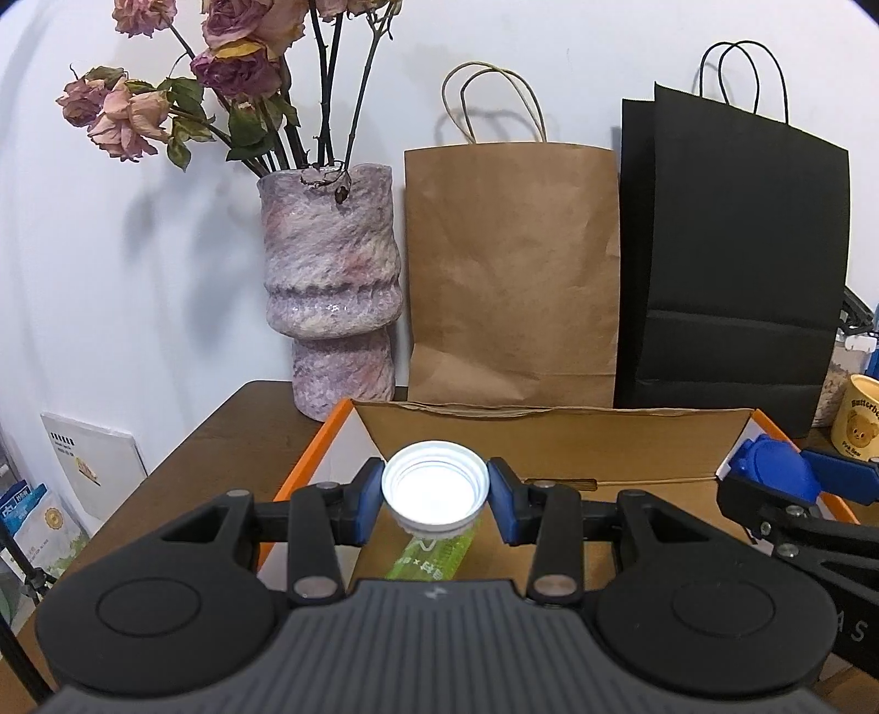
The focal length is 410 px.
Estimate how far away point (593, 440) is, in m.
0.285
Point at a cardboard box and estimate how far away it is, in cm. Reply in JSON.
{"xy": [673, 455], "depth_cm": 28.2}
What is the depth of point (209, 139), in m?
0.274
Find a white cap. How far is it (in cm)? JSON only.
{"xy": [434, 484], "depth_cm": 13.3}
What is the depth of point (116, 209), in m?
0.448
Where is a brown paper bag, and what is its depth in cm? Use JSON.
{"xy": [511, 229], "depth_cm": 35.2}
